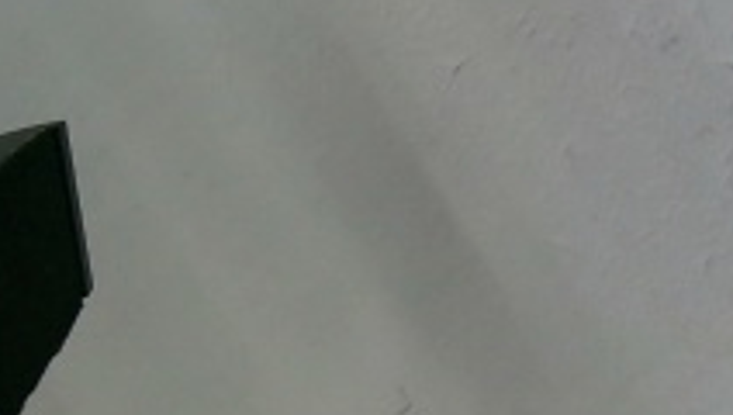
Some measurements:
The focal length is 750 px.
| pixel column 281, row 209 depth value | 0.212 m. |
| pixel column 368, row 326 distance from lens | 0.217 m. |
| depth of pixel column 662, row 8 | 0.208 m. |
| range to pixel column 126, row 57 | 0.206 m. |
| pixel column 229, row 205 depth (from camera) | 0.212 m. |
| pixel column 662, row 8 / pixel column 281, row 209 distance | 0.121 m. |
